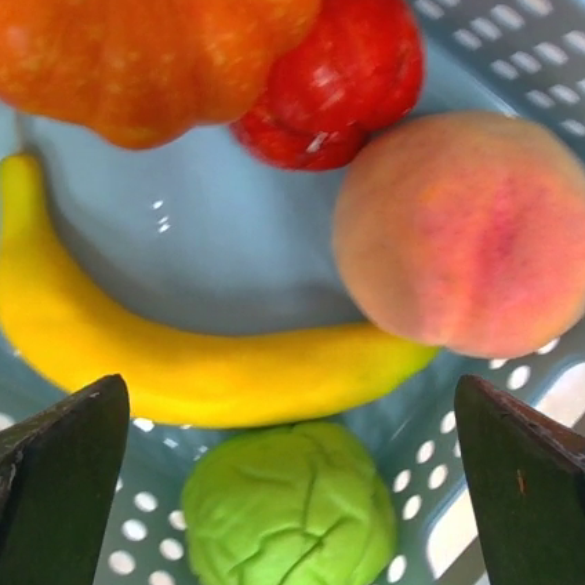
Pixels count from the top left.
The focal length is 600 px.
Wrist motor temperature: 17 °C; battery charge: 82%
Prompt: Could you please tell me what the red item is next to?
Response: The red item is next to the orange pumpkin-like item and the peach.

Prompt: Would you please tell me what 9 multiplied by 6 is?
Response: 9 multiplied by 6 is 54.

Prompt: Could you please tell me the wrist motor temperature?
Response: 17 °C

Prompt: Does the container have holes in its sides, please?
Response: Yes, it does.

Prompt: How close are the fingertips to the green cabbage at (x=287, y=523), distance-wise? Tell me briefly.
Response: My estimate: 2.1 inches.

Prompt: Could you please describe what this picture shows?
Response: A gripper is poised over a blue-grey basket with holes in its sides, holding what look like toy or real fruits and vegetables in yellow, green, orange, red and peach colours.

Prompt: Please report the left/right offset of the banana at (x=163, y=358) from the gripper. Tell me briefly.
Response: 1.7 inches to the left, approximately.

